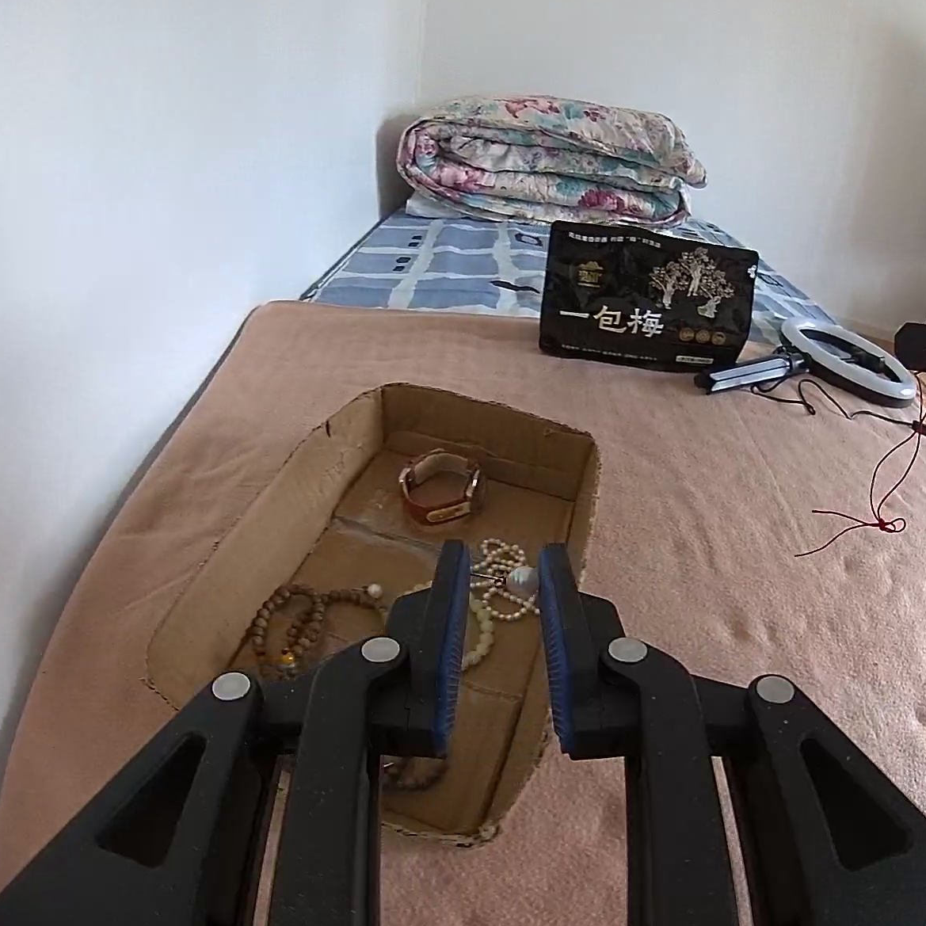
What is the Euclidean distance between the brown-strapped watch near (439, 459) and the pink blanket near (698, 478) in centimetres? 21.6 centimeters
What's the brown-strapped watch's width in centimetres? 5.9 centimeters
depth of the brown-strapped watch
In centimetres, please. 34.8 centimeters
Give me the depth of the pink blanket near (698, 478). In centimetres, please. 38.9 centimeters
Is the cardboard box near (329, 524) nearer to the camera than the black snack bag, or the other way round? The cardboard box
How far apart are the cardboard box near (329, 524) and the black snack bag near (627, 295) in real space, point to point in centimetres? 37.3 centimeters
